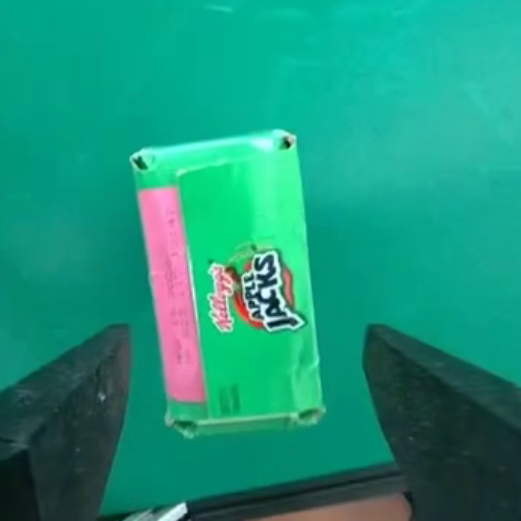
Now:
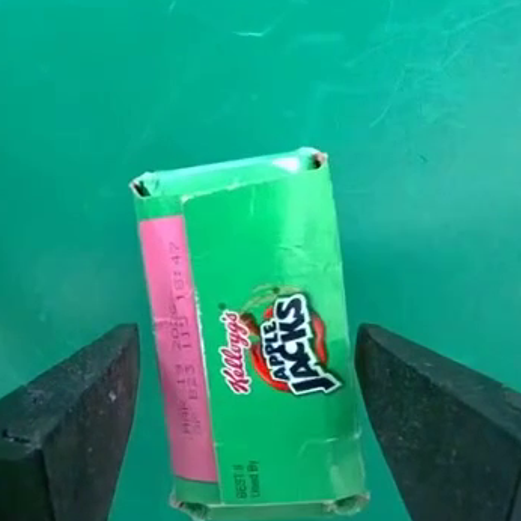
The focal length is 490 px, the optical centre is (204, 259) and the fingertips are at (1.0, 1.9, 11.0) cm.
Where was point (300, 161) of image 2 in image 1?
[273, 142]
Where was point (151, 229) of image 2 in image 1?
[149, 197]
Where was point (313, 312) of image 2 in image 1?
[283, 265]
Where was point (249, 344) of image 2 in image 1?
[232, 292]
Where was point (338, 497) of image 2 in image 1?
[300, 410]
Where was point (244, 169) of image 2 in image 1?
[227, 148]
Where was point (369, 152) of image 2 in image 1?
[326, 121]
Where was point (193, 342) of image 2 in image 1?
[185, 291]
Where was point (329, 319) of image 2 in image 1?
[295, 271]
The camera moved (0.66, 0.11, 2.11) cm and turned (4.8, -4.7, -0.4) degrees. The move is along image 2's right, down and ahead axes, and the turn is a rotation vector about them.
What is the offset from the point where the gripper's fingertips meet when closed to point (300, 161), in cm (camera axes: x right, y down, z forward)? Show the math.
Match in image 1: (273, 142)
Lens distortion: small
Corrected for the turn = (273, 142) rotated by (-4.8, 4.7, 0.4) degrees = (314, 184)
Parallax in y = 184 - 161 = 23 px
Pixels from centre = 184 - 259 = -75 px
Depth = (focal length * move down - pixels from centre * move ahead) / parallax = (490 * 0.11 - (-75) * 2.11) / 23 = (53.9 - (-158.25)) / 23 = 212.15 / 23 = 9.2 cm
Right of the camera = (x - centre x) * depth / focal length = (300 - 204) * 9.2 / 490 = 1.8 cm
Down from the camera = (y - centre y) * depth / focal length = (161 - 259) * 9.2 / 490 = -1.8 cm
Offset = (right, down, depth) - fingertips = (1.8, -1.8, 9.2) - (1.0, 1.9, 11.0) = (0.8, -3.7, -1.8) cm
Between the fingers? no
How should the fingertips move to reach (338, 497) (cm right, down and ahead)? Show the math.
Match in image 1: (300, 410)
Lens distortion: small
Corrected for the turn = (300, 410) rotated by (-4.8, 4.7, 0.4) degrees = (345, 461)
Parallax in y = 461 - 497 = -36 px
Pixels from centre = 461 - 259 = 202 px
Depth = (focal length * move down - pixels from centre * move ahead) / parallax = (490 * 0.11 - 202 * 2.11) / (-36) = (53.9 - 426.22) / (-36) = -372.32 / (-36) = 10.3 cm
Right of the camera = (x - centre x) * depth / focal length = (338 - 204) * 10.3 / 490 = 2.8 cm
Down from the camera = (y - centre y) * depth / focal length = (497 - 259) * 10.3 / 490 = 5.0 cm
Offset = (right, down, depth) - fingertips = (2.8, 5.0, 10.3) - (1.0, 1.9, 11.0) = (1.8, 3.1, -0.7) cm
Between the fingers? no
